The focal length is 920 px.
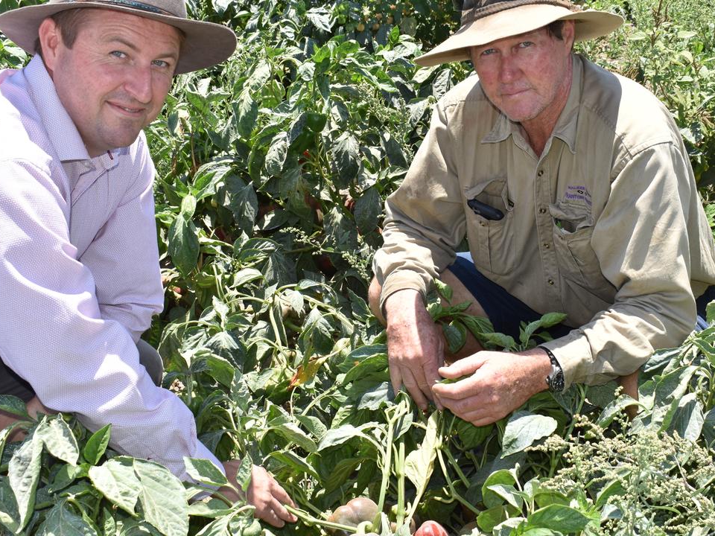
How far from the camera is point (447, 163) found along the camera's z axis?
269cm

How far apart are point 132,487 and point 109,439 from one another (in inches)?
5.8

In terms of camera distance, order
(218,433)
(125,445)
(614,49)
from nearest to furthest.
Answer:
(125,445), (218,433), (614,49)

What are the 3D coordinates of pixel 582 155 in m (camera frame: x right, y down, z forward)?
(0.59, -0.30, 2.38)

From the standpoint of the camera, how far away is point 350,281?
329 cm

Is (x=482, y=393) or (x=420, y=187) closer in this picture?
(x=482, y=393)

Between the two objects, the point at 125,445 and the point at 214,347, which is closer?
the point at 125,445

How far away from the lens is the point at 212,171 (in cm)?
317

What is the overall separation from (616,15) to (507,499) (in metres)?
1.36

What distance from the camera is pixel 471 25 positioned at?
2.43 metres

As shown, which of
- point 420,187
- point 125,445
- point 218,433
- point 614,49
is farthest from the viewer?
point 614,49

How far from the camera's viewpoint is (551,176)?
2473 mm

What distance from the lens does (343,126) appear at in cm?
319

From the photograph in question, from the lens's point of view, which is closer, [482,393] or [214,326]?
[482,393]

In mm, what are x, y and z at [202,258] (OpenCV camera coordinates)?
(-536, -32, 3193)

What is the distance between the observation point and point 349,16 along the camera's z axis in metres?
3.99

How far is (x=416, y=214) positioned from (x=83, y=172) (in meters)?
1.02

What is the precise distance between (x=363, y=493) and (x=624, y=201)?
967mm

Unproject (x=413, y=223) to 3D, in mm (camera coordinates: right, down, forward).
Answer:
(169, -133, 2746)

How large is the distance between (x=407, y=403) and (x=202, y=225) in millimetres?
1472

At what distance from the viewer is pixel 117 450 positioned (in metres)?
1.96

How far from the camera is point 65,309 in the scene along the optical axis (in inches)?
71.2

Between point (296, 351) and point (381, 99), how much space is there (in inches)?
41.0
